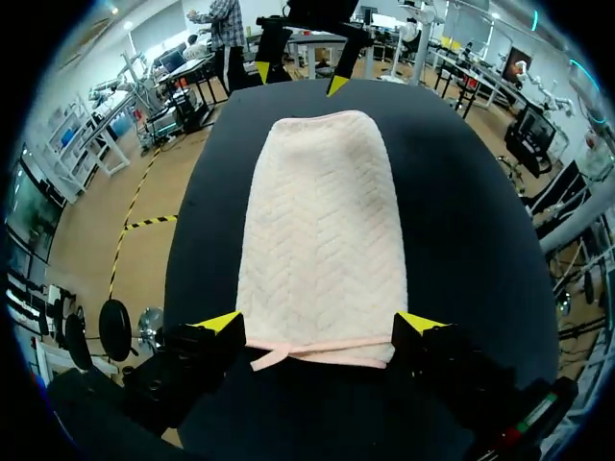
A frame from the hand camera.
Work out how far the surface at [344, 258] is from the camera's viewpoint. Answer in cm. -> ~20.2 centimeters.
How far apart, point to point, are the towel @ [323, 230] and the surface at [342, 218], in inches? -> ~1.0 inches.
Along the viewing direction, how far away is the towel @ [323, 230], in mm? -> ~217 millimeters.
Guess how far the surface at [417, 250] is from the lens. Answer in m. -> ~0.234 meters.
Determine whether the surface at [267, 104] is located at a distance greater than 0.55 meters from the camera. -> Nope.
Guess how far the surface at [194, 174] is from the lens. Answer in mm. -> ~308 millimeters.
